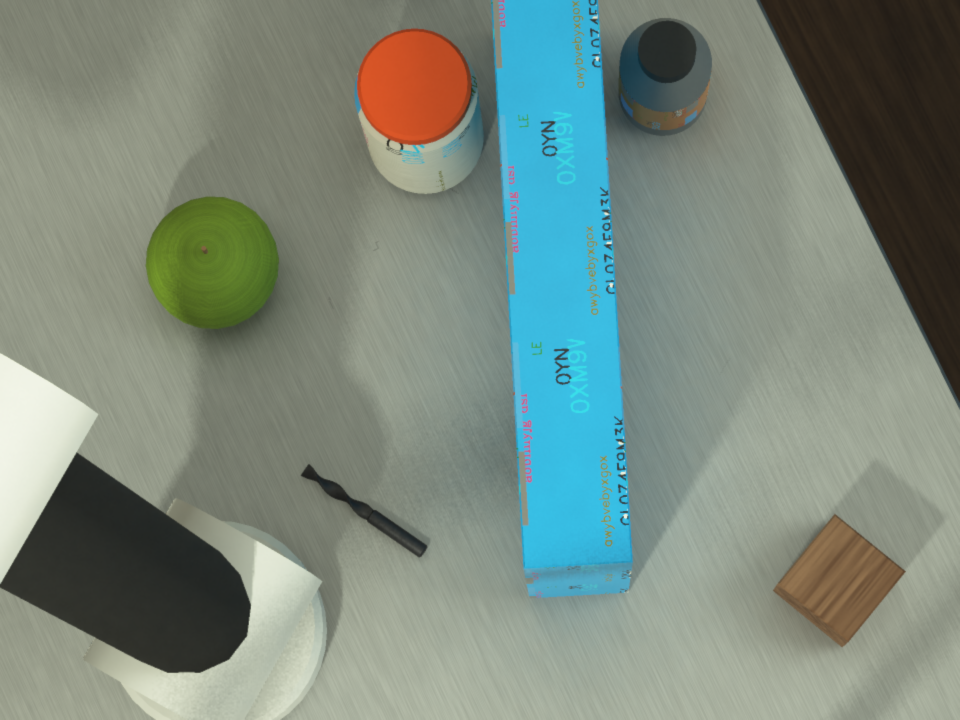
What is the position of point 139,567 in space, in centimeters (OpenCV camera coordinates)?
(-15.0, 9.2, 151.4)

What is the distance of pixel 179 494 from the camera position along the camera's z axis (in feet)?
6.03

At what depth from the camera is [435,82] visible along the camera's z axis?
5.678ft

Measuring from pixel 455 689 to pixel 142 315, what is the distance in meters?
0.26

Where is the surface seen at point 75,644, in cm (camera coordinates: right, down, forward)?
(-21.5, 15.1, 182.6)

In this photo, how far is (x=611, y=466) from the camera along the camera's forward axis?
64.98 inches

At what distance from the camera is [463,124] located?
1.75 meters

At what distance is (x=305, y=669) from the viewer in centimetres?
178.6

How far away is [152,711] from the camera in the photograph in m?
1.79

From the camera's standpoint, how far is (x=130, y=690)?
1789 millimetres

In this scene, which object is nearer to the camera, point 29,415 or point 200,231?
point 29,415

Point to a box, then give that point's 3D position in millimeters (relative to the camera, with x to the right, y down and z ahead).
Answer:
(562,298), at (40, -30, 1663)

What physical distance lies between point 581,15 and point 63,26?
338 mm

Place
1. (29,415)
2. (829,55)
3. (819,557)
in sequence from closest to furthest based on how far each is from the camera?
(29,415)
(819,557)
(829,55)

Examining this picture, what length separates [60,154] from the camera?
1.87m

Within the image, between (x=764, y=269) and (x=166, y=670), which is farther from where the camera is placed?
(x=764, y=269)

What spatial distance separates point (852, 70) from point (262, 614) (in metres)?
0.99

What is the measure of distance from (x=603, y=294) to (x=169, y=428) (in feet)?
0.97
